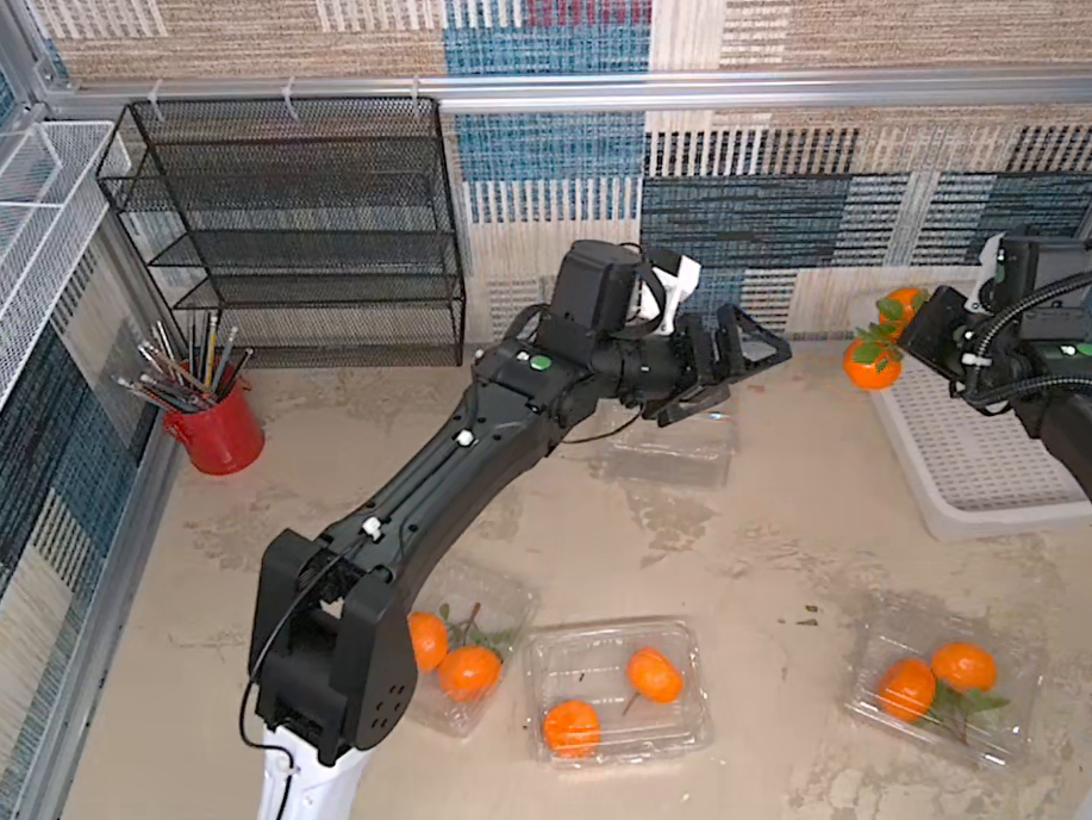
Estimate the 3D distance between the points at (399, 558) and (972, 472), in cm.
78.8
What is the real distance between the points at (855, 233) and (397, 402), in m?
0.629
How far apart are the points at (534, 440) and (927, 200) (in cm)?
71.8
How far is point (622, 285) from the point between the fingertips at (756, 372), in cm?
19.4
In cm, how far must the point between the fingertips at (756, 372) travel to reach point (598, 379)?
20.3
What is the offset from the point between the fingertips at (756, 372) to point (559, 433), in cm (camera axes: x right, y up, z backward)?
-17.9, -5.7, 15.3
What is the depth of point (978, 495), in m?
1.070
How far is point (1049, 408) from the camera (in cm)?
64.1
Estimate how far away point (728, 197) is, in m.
1.099
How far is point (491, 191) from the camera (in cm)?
108.3
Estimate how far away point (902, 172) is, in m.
1.075
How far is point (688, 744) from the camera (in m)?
0.831
